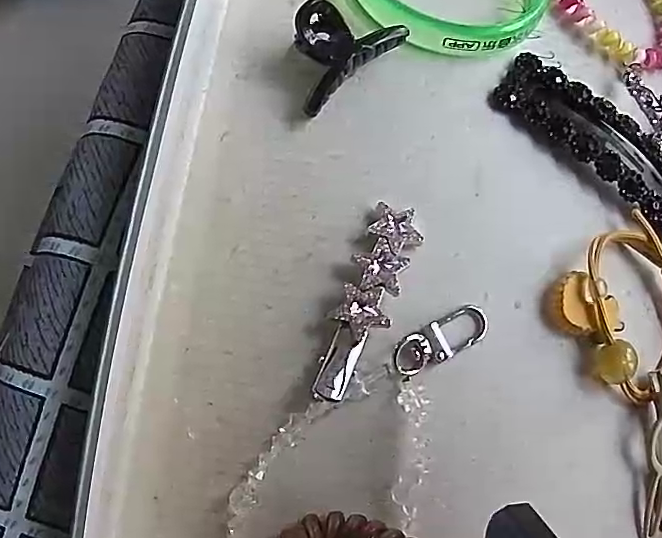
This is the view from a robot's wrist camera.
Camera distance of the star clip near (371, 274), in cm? 17.6
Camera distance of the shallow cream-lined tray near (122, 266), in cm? 14.7
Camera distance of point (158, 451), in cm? 16.4
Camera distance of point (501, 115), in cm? 19.8
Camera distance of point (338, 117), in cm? 19.3
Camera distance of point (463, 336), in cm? 17.8
